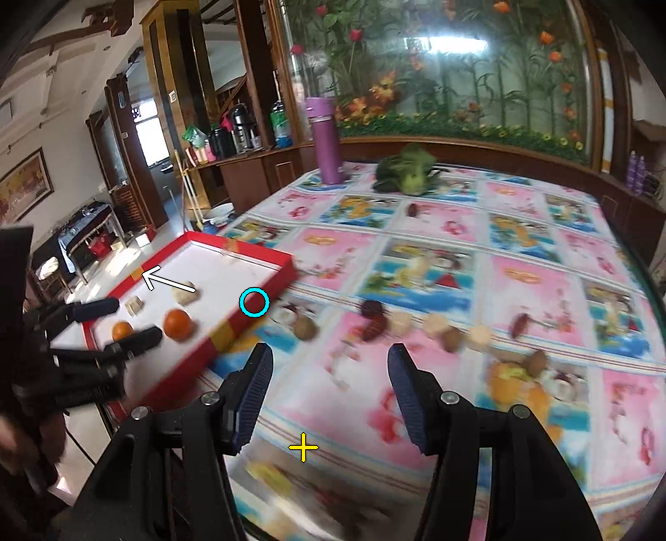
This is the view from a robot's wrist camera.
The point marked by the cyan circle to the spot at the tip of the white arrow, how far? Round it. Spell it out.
Twenty-six centimetres.
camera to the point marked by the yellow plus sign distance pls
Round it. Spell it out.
Sixteen centimetres.
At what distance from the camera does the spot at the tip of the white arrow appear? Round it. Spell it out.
Thirty-six centimetres.
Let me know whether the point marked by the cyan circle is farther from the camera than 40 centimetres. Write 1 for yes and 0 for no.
0
